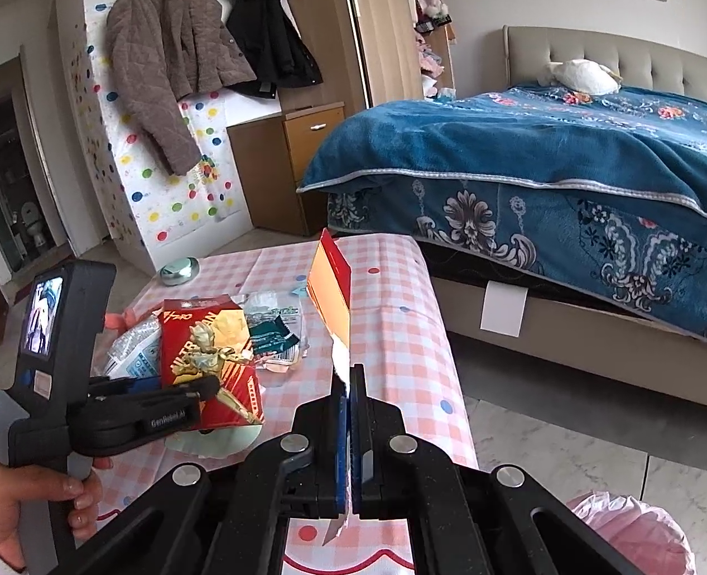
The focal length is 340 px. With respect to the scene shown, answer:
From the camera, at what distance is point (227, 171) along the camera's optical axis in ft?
5.270

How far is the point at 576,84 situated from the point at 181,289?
2.011 meters

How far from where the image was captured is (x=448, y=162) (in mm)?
480

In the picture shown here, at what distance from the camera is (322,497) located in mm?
66

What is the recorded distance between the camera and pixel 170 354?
251 millimetres

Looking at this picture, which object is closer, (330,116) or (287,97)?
(330,116)

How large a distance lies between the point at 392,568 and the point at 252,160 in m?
1.679

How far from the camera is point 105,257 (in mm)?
2022

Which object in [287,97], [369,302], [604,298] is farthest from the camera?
[287,97]

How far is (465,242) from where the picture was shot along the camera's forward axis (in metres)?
0.574

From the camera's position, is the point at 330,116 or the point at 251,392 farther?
the point at 330,116

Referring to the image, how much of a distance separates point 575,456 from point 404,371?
1.805 ft

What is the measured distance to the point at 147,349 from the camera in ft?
0.836

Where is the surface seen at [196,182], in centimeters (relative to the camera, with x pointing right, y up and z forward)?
(-75.3, 50.9, 148.4)

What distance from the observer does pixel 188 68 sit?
3.791ft

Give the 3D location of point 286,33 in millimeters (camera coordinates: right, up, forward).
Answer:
(-321, 1248, 1328)

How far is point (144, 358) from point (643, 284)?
0.641 meters

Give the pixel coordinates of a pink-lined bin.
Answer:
(638, 541)
